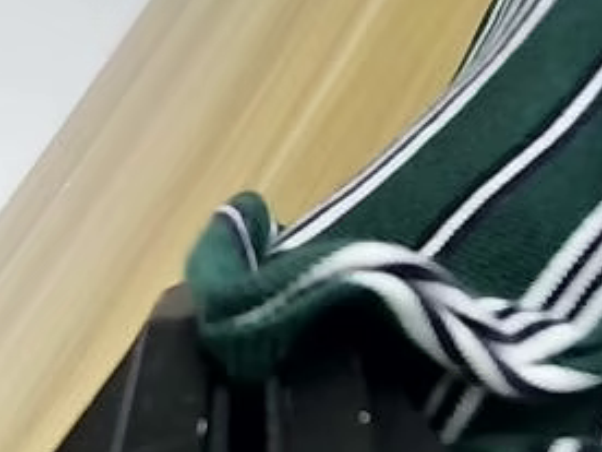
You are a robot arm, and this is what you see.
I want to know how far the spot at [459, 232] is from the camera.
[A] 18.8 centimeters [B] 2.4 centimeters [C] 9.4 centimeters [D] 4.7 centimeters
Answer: C
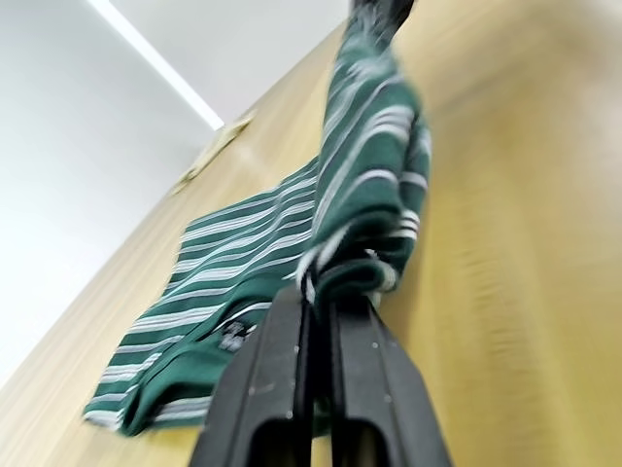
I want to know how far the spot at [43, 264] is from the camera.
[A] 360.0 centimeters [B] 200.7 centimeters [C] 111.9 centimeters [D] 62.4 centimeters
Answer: D
